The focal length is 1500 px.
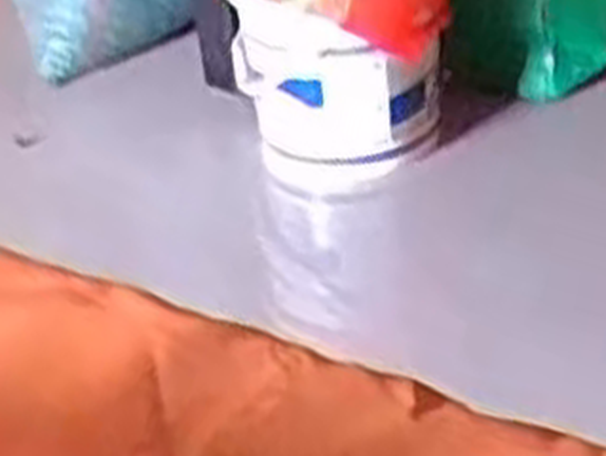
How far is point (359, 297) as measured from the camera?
1915mm

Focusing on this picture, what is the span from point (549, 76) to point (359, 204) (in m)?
0.326

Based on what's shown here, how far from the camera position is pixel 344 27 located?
1652mm

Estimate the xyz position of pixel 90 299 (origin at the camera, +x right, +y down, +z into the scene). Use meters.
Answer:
(-0.104, 0.035, 0.734)

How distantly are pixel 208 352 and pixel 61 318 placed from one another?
0.088 metres

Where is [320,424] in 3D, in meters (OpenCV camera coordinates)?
(0.007, 0.082, 0.624)

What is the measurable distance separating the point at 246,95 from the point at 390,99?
0.588 feet

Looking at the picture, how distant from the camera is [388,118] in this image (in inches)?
68.55

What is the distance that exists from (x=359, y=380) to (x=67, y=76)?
57.41 inches

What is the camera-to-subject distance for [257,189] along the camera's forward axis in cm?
187.0

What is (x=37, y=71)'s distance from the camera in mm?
2068

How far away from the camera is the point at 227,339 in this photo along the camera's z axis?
68.2cm

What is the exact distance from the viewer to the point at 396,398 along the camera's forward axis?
0.632m

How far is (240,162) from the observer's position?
1861 millimetres

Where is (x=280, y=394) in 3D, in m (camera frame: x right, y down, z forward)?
(-0.010, 0.072, 0.645)

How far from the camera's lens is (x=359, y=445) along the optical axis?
607 millimetres
